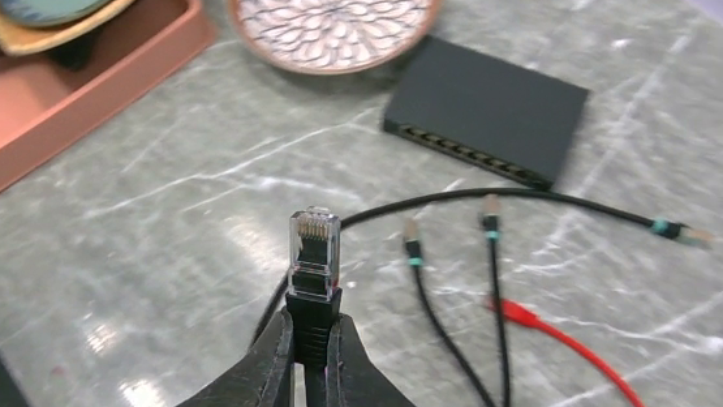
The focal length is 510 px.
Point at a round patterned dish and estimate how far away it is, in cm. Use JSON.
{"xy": [332, 4], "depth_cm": 51.7}
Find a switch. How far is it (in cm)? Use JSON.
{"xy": [487, 111], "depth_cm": 44.4}
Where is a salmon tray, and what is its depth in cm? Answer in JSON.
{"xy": [61, 76], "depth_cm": 49.3}
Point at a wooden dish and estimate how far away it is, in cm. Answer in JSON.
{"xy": [28, 39], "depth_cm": 43.2}
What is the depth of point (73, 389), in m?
0.40
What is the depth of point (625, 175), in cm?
44.4
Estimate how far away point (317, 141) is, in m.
0.47
